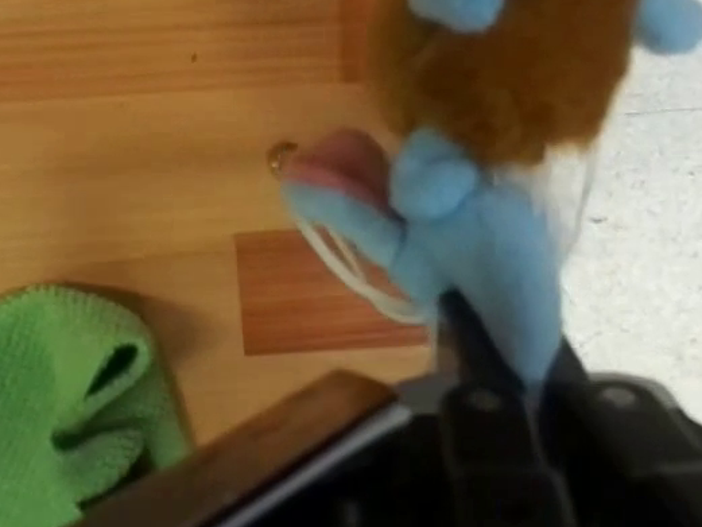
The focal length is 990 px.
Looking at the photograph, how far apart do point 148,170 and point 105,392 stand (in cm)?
5.1

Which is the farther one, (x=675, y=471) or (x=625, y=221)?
(x=625, y=221)

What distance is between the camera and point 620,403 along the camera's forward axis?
128 mm

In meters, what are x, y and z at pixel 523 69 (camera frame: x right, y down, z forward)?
(0.025, -0.028, 0.141)

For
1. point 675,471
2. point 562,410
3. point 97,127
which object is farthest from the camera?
point 97,127

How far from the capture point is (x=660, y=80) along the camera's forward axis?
856 mm

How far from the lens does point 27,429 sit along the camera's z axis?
0.740 ft

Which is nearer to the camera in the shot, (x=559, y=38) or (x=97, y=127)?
(x=559, y=38)

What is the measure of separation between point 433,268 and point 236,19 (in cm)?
7.1

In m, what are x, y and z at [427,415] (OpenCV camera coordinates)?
(0.010, 0.019, 0.123)

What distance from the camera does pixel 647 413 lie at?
12.4 centimetres

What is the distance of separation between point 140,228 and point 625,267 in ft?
2.53

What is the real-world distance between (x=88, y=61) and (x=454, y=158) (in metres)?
0.09

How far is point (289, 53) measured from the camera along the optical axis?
0.20m

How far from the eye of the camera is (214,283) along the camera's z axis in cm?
21.3

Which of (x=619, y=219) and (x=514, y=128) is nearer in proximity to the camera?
(x=514, y=128)

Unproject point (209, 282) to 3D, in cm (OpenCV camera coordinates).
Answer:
(-3.0, 0.4, 21.3)

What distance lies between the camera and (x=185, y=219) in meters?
0.21

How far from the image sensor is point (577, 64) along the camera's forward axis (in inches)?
5.59

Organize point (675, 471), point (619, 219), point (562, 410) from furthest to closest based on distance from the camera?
point (619, 219), point (562, 410), point (675, 471)

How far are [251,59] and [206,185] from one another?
0.03m

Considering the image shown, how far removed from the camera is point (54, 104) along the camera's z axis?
0.20 m
